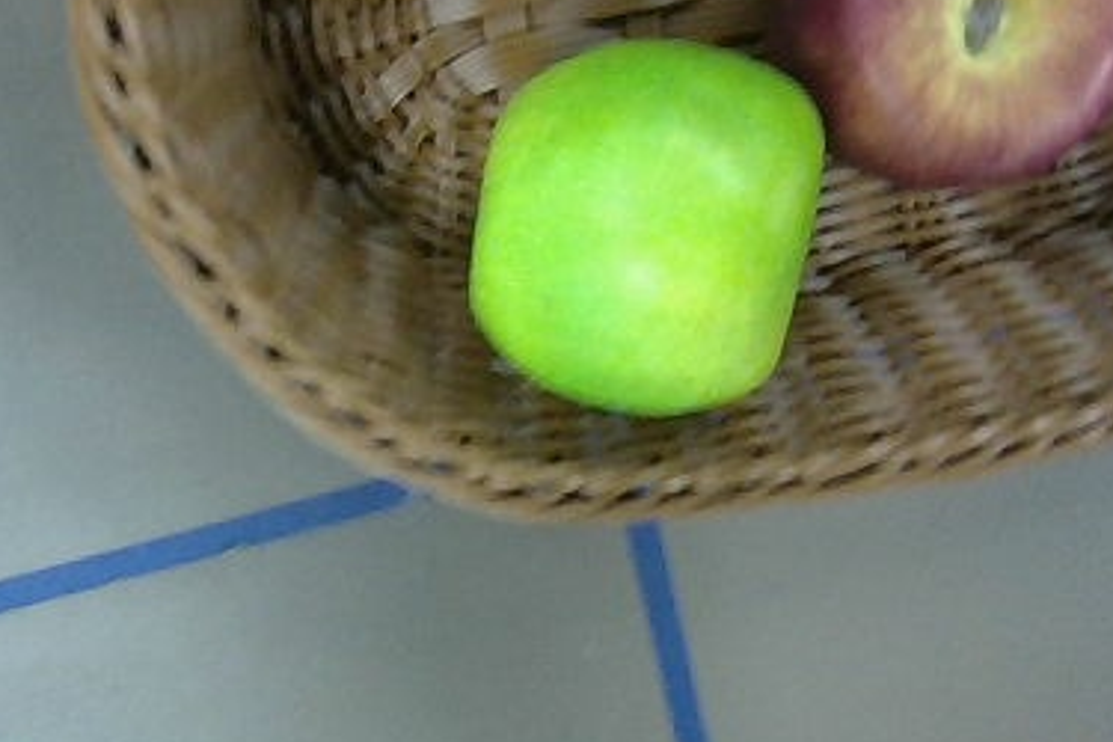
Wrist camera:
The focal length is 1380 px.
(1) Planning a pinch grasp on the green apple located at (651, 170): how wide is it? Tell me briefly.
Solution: Around 0.070 metres across.
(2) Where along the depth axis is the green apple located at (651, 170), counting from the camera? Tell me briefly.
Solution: About 0.279 metres.
